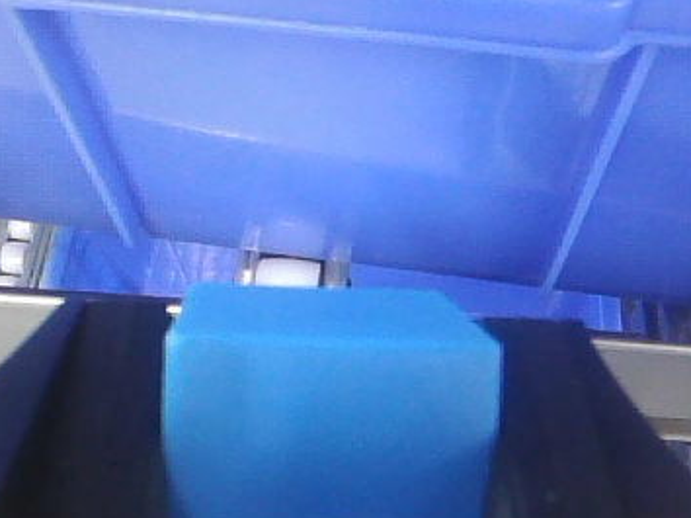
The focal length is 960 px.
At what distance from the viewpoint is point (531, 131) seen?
9.28 inches

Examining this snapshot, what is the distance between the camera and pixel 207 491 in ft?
0.32

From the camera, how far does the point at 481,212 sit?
11.04 inches

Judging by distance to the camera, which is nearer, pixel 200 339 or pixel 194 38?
pixel 200 339

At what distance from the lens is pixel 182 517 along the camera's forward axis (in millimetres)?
97

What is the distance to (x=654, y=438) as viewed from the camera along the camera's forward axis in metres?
0.09

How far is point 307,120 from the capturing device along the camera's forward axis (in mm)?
246

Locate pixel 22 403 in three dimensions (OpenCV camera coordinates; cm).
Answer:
(-2.9, 1.3, 8.8)

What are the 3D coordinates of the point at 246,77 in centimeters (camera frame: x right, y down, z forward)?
(-2.4, -4.4, 23.0)

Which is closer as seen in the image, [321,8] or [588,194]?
[321,8]

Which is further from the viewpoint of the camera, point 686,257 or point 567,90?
point 686,257

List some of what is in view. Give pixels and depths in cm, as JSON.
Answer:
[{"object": "blue block", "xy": [332, 489], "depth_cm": 9.7}, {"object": "large blue bin", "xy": [321, 79], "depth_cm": 22.6}]

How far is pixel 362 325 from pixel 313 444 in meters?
0.01

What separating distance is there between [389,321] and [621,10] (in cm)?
9.5

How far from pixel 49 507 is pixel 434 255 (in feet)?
0.78

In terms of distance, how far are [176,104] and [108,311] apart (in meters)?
0.15

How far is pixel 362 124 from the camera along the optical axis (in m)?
0.24

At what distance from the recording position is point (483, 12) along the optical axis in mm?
173
